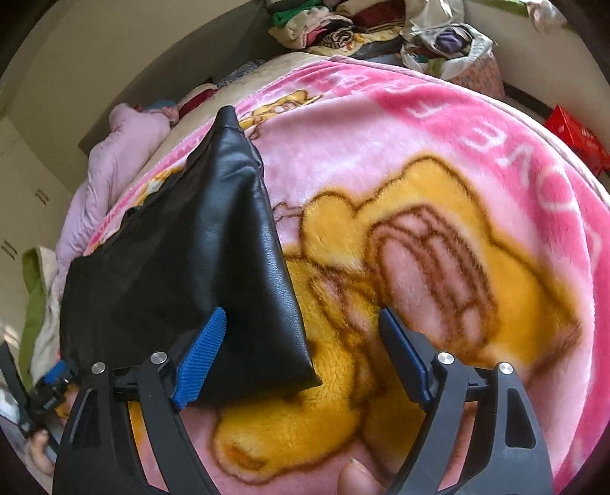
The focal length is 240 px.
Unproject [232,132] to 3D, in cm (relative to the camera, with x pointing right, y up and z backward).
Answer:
(-6.0, 10.0, -17.5)

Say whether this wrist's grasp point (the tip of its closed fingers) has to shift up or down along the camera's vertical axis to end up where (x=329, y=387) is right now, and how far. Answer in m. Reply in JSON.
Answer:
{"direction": "down", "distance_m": 0.027}

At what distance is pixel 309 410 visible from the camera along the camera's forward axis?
93mm

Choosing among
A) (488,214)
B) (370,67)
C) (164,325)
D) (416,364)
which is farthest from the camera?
(370,67)

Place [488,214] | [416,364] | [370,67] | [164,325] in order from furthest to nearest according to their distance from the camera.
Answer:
[370,67]
[164,325]
[488,214]
[416,364]

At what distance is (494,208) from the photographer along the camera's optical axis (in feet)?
0.334

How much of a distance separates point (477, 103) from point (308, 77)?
38.7 cm

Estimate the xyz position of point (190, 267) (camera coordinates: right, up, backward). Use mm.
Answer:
(-66, -11, -127)

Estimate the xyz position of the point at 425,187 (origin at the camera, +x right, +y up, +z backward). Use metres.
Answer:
(0.078, 0.040, -0.131)

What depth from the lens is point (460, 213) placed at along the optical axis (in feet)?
0.364

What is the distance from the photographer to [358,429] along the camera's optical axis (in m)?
0.081

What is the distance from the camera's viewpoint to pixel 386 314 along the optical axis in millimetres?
98

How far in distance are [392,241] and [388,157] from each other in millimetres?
77

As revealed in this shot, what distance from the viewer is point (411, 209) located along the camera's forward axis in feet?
0.415

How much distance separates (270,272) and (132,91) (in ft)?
7.412

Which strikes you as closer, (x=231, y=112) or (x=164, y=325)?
(x=164, y=325)

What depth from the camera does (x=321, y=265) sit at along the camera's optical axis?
133mm

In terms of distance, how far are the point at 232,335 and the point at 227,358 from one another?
0.51 inches

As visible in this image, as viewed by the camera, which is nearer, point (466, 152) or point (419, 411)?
point (419, 411)

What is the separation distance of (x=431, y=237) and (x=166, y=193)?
22.1cm

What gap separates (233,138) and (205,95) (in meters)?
1.562

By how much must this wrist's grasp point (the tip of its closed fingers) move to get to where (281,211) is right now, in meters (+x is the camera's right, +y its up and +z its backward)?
(-0.018, 0.066, -0.049)

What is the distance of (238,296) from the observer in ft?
0.391

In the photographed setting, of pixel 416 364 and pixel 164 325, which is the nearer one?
pixel 416 364

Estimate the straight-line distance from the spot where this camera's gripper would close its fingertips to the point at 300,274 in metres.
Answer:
0.024

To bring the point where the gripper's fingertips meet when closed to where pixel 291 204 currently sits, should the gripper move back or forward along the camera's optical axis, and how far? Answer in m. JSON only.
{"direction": "forward", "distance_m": 0.048}

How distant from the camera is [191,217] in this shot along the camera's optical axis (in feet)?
0.455
